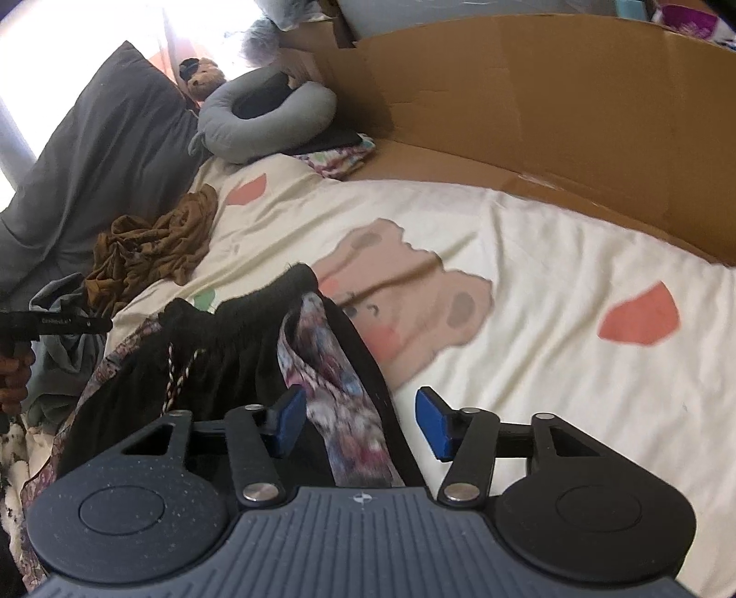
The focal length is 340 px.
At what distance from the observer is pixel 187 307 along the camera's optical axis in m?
0.411

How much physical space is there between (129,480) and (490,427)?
0.087m

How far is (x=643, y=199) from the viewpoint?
0.840ft

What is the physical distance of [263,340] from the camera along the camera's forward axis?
28.9cm

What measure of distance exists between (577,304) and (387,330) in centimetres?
16.3

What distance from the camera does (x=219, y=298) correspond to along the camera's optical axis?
431 millimetres

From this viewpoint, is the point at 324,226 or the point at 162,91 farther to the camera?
the point at 162,91

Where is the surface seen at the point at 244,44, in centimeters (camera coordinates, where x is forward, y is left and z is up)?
(52.8, 26.4, 57.4)

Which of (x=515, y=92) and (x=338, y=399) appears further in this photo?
(x=515, y=92)

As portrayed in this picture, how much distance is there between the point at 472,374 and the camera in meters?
0.237

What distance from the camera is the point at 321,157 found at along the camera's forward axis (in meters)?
0.551

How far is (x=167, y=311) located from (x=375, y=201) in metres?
0.321

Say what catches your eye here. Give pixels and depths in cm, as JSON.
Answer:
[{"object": "dark grey pillow", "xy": [106, 152], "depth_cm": 50.3}, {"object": "cream cartoon-bear bedsheet", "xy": [529, 239], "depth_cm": 29.5}]

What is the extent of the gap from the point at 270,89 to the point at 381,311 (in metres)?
0.543

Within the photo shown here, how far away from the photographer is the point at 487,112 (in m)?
0.376

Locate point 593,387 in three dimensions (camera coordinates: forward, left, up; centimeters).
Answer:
(19.2, -15.5, -5.2)

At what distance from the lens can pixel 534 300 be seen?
253 millimetres

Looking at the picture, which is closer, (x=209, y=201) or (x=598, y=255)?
(x=598, y=255)
